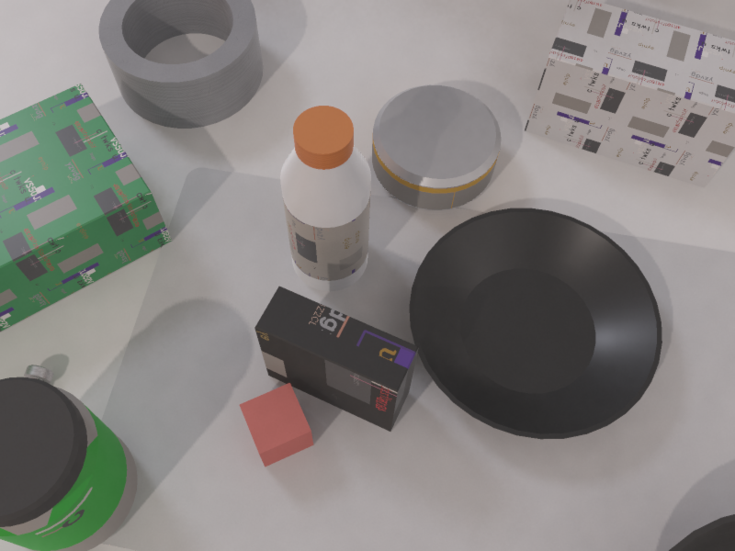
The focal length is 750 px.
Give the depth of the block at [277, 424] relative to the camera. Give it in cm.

40.6 centimetres

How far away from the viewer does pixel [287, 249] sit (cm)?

49.0 centimetres

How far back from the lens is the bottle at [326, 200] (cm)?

38.9 centimetres

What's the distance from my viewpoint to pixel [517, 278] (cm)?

47.9 centimetres

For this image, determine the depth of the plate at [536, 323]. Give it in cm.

46.5 centimetres

